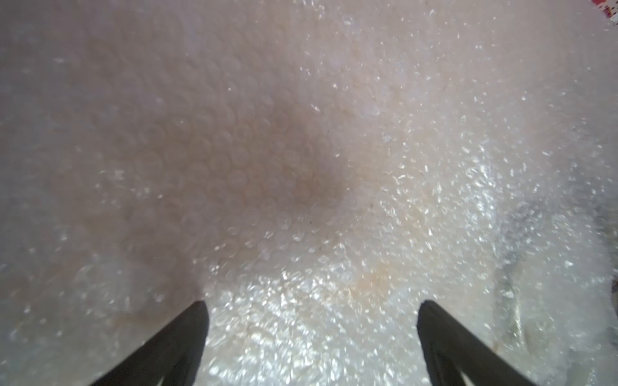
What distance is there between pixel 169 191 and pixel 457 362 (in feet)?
0.42

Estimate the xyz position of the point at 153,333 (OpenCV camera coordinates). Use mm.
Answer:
(-72, 61, 98)

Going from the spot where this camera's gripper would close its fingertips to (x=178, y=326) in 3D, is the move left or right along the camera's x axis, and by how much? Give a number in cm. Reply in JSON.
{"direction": "left", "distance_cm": 4.8}

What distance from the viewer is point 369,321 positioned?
152 mm

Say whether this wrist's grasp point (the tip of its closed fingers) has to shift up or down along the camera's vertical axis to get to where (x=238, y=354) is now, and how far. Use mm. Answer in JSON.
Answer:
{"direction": "down", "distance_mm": 31}

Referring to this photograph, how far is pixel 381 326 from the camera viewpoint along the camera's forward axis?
157 millimetres

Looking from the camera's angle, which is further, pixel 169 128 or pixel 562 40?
pixel 562 40

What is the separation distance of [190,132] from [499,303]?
1.017 ft

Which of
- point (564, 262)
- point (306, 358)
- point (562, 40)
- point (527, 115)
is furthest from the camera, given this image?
point (564, 262)

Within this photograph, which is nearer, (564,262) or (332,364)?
(332,364)

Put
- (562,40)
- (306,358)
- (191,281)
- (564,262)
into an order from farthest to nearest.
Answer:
1. (564,262)
2. (562,40)
3. (306,358)
4. (191,281)

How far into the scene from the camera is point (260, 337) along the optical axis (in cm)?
11.9

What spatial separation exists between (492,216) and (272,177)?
0.22 metres

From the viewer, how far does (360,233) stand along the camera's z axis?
0.476 ft

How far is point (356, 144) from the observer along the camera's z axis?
140 mm

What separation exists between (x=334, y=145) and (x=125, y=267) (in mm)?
117

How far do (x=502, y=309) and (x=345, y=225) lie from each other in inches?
8.74

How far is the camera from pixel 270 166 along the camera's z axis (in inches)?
4.63

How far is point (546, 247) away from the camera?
0.876 ft

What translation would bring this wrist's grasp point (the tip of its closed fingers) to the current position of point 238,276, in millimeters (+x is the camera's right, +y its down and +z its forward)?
(-38, -9, 18)

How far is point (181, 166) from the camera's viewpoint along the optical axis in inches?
3.93

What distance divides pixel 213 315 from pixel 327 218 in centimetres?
7.7

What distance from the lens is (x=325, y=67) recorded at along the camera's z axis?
0.421 ft

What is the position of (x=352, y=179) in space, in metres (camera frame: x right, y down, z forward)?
(0.027, -0.007, 0.140)

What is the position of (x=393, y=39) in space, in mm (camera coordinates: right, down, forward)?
(57, -98, 149)

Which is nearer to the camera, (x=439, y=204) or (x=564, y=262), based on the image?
(x=439, y=204)

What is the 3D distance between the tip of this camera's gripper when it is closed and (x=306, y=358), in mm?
59
